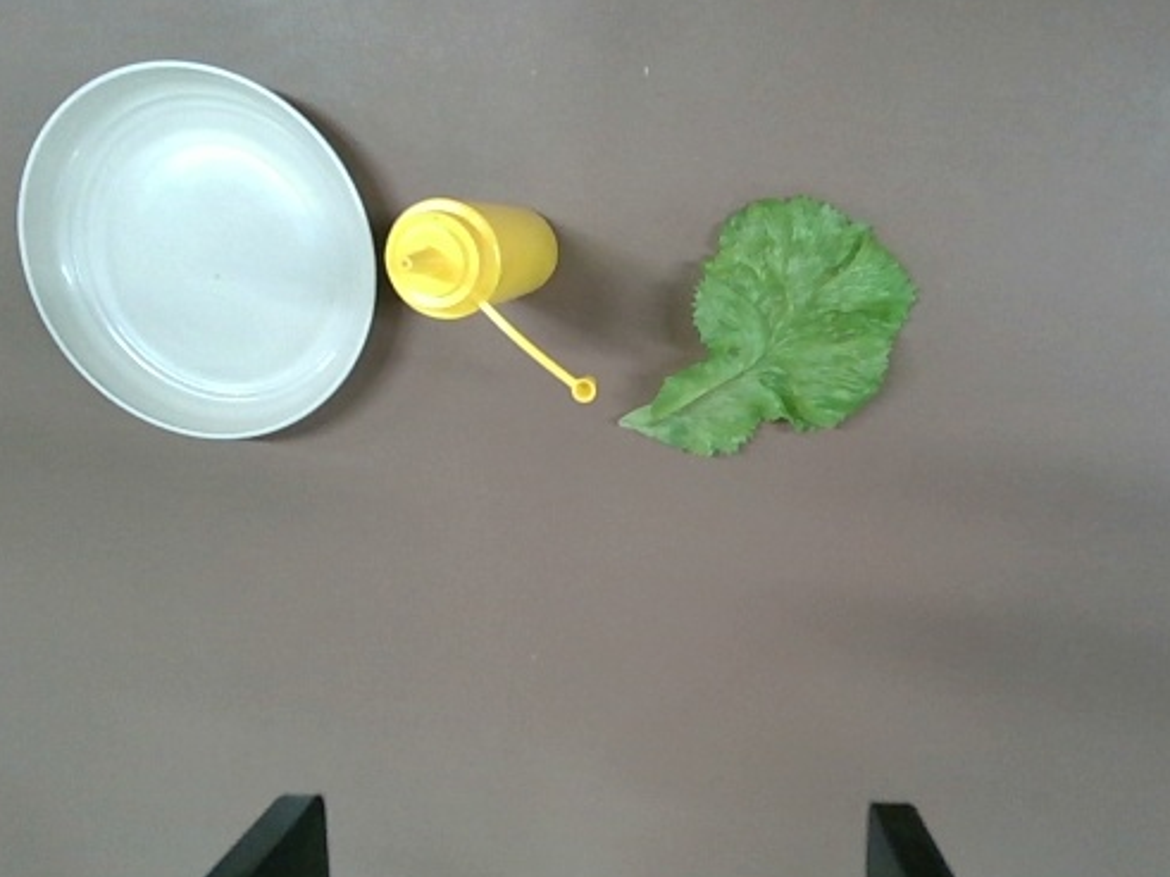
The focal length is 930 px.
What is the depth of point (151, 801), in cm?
63.3
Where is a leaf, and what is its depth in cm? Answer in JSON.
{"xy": [799, 306], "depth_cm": 49.3}
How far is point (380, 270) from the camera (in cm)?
51.6
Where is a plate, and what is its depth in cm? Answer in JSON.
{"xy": [196, 246], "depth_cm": 51.1}
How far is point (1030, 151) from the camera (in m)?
0.472
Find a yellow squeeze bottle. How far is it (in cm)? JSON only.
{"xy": [461, 258], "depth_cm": 36.1}
